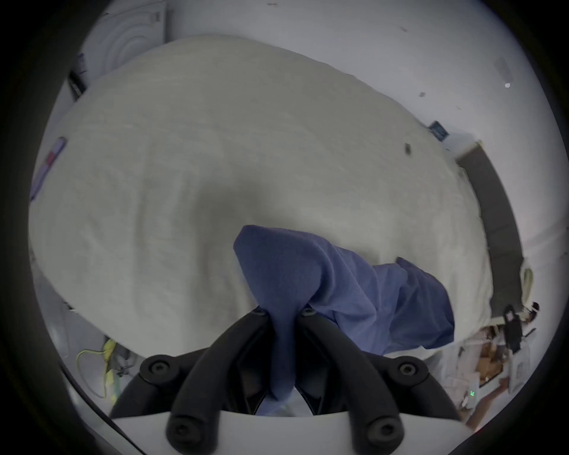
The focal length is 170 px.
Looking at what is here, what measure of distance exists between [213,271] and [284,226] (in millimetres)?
98

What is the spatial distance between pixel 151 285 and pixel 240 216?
133 mm

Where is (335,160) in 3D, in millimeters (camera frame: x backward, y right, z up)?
(-271, 88, 117)

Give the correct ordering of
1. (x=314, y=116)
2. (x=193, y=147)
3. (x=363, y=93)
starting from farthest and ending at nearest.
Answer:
(x=363, y=93)
(x=314, y=116)
(x=193, y=147)

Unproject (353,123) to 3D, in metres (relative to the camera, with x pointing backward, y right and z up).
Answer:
(-0.347, 0.174, 0.265)

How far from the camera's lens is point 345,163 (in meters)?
0.277

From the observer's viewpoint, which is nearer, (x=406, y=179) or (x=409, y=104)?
(x=406, y=179)

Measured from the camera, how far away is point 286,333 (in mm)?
86

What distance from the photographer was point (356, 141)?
316 millimetres

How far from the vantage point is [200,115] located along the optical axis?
0.216 m

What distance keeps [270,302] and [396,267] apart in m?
0.241

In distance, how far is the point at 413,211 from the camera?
0.314 metres

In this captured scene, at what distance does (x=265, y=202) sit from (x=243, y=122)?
150 mm

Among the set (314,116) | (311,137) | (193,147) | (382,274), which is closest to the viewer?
(193,147)

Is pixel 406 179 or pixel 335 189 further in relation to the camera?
pixel 406 179

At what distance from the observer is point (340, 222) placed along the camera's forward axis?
0.773ft

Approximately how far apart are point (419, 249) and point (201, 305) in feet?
1.325

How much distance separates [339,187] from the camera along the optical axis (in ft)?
0.835

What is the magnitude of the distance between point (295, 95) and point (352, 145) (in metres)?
0.177

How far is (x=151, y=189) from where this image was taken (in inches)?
6.50

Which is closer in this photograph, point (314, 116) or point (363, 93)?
point (314, 116)

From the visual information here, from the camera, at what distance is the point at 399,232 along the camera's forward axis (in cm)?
27.5

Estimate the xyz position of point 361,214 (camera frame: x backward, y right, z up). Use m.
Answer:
(-0.253, 0.124, 0.022)
